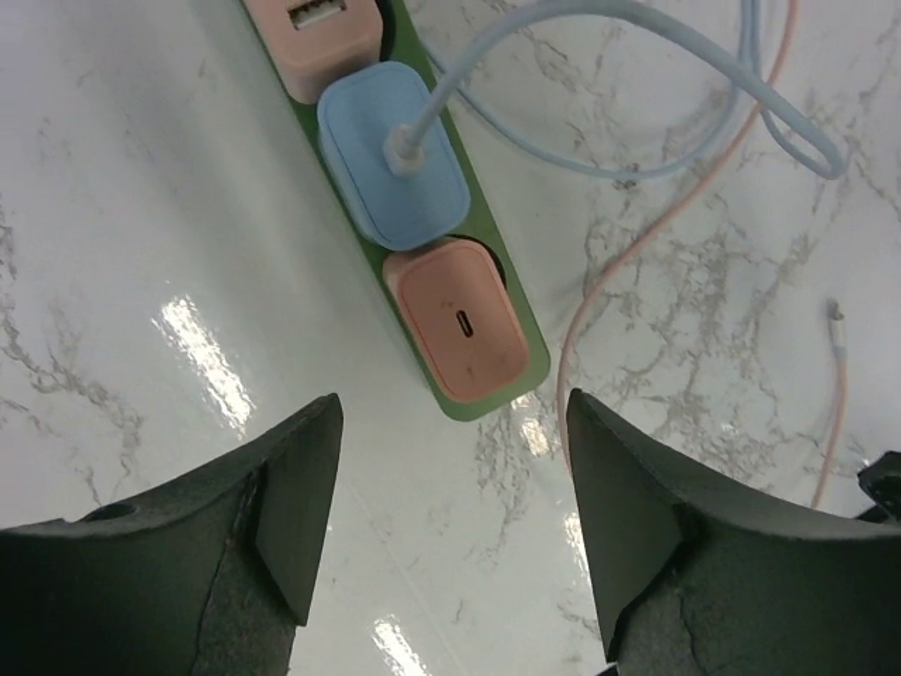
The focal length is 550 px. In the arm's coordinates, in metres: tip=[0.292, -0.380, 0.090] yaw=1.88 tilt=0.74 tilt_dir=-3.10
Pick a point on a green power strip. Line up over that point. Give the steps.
Green power strip: at (480, 226)
Spot straight below the gripper: (449, 405)
Gap right in the image ≈ 0.021 m
Gap up in the image ≈ 0.050 m
Image right, in the arm's axes = (cos(yaw), sin(yaw)) = (cos(1.88), sin(1.88)) = (-0.304, 0.953)
Image up, in the arm's axes = (-sin(yaw), cos(yaw)) = (-0.953, -0.304)
Move = gap right * image right + gap up * image up = 0.021 * (-0.304, 0.953) + 0.050 * (-0.953, -0.304) = (-0.054, 0.005) m
Target = tip + move = (0.292, -0.380) + (-0.054, 0.005) = (0.238, -0.375) m
Length of the move = sqrt((-0.054)^2 + 0.005^2) = 0.054 m
Lined up before the move (within 0.02 m)? 0.054 >= 0.02, so no
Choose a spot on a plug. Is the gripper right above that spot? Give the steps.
Plug: at (320, 41)
Spot straight below the gripper: (449, 405)
Gap right in the image ≈ -0.030 m
Gap up in the image ≈ 0.089 m
Image right, in the arm's axes = (cos(yaw), sin(yaw)) = (cos(1.88), sin(1.88)) = (-0.304, 0.953)
Image up, in the arm's axes = (-sin(yaw), cos(yaw)) = (-0.953, -0.304)
Move = gap right * image right + gap up * image up = -0.030 * (-0.304, 0.953) + 0.089 * (-0.953, -0.304) = (-0.076, -0.056) m
Target = tip + move = (0.292, -0.380) + (-0.076, -0.056) = (0.216, -0.436) m
Length of the move = sqrt((-0.076)^2 + (-0.056)^2) = 0.094 m
Lined up (within 0.02 m)? 0.094 >= 0.02, so no
